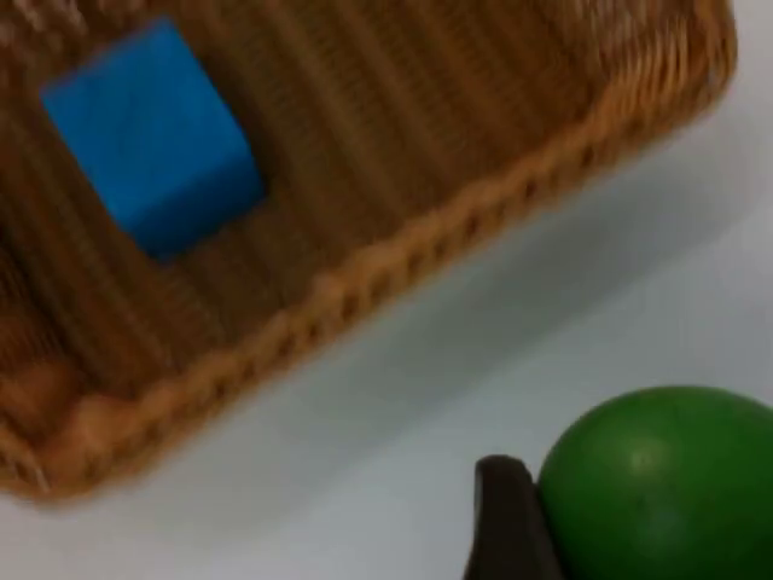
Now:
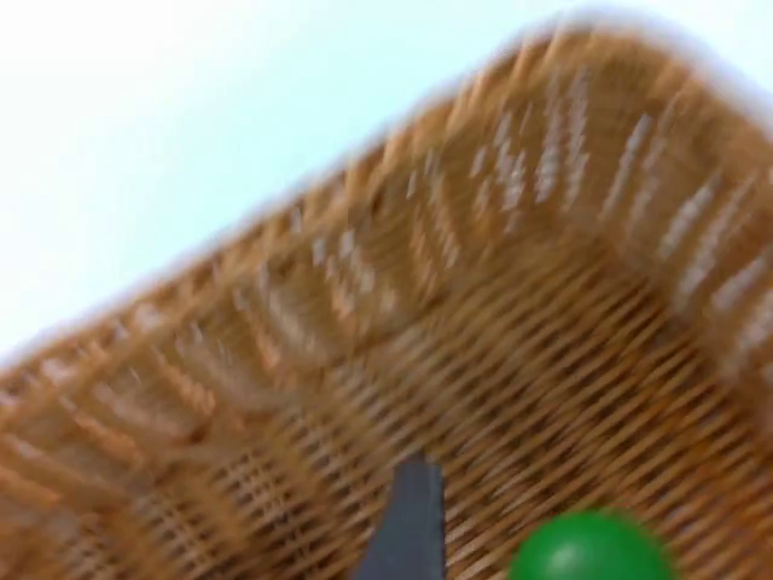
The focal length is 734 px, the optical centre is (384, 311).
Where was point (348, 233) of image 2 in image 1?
out of view
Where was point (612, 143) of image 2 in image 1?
out of view
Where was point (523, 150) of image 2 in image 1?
out of view
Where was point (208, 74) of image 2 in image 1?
out of view
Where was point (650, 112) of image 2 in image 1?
out of view
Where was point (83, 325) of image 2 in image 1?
out of view
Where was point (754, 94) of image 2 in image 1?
out of view
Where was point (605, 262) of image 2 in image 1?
out of view
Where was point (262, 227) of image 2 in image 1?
out of view
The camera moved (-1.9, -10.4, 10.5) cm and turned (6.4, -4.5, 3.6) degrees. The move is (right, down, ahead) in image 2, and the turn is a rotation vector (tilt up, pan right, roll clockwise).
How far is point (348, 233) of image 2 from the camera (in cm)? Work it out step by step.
In image 1: out of view, so can't triangulate
Estimated depth ~ 19.3 cm
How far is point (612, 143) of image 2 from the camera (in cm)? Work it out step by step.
In image 1: out of view, so can't triangulate
Estimated depth ~ 21.3 cm
